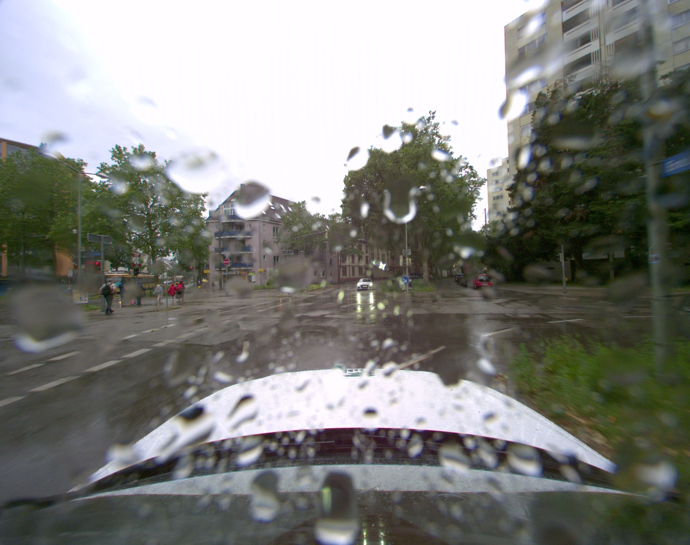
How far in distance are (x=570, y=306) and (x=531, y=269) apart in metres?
29.9

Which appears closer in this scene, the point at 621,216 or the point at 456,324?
the point at 456,324

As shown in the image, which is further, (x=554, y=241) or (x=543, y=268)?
(x=543, y=268)

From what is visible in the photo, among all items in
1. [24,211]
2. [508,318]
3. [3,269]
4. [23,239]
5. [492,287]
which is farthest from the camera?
[3,269]

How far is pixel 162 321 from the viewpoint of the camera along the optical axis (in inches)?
368

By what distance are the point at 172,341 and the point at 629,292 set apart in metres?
24.7

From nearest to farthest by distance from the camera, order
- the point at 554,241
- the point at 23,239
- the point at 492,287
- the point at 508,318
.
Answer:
the point at 508,318, the point at 554,241, the point at 492,287, the point at 23,239

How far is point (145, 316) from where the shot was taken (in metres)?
10.6

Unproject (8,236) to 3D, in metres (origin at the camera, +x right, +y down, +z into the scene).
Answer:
(-40.40, -3.99, 30.59)

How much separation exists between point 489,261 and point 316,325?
106ft

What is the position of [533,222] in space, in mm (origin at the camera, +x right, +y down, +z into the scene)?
(17410, -4508, 24445)

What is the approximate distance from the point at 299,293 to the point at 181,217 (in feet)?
64.8

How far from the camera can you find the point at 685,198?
17778mm

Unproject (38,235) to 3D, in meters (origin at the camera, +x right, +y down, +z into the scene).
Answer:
(-40.05, -4.56, 33.23)

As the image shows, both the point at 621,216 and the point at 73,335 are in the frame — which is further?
the point at 621,216

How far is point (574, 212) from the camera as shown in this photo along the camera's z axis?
839 inches

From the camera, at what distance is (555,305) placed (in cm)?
1115

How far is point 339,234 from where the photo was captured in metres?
55.9

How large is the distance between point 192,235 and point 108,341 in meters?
26.7

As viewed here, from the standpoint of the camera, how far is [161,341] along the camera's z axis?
622cm

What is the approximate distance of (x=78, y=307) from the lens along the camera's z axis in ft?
49.8

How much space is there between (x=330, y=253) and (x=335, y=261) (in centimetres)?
762

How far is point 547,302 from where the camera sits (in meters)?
12.7
